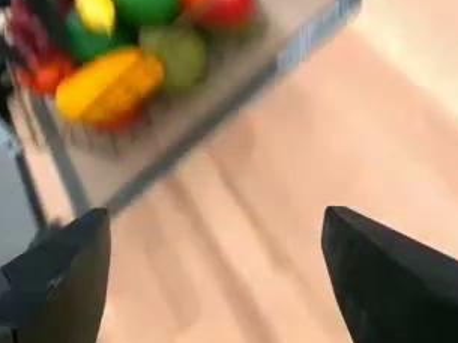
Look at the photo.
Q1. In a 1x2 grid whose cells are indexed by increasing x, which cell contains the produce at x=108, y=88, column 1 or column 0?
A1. column 0

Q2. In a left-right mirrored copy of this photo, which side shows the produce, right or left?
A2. right

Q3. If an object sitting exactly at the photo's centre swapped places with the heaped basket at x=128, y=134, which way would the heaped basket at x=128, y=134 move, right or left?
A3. right

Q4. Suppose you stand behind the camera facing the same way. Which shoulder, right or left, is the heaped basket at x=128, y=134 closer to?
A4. left

